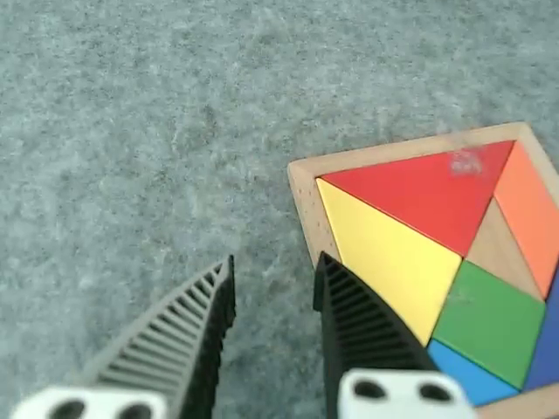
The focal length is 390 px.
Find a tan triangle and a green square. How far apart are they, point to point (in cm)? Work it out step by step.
Tan triangle: pixel (500, 249), depth ≈ 16.8 cm
Green square: pixel (489, 319), depth ≈ 15.2 cm
Gap across the image ≈ 2.8 cm
Depth gap = 16.8 - 15.2 = 1.6 cm
Straight-line distance = sqrt(gap across the image^2 + depth gap^2) = sqrt(2.8^2 + 1.6^2) = 3.2 cm
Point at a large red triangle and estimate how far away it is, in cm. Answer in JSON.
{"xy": [419, 187], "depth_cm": 17.2}
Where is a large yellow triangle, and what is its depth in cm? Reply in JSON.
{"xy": [393, 253], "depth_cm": 16.0}
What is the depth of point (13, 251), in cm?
16.0
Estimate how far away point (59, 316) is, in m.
0.15
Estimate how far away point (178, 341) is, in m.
0.09
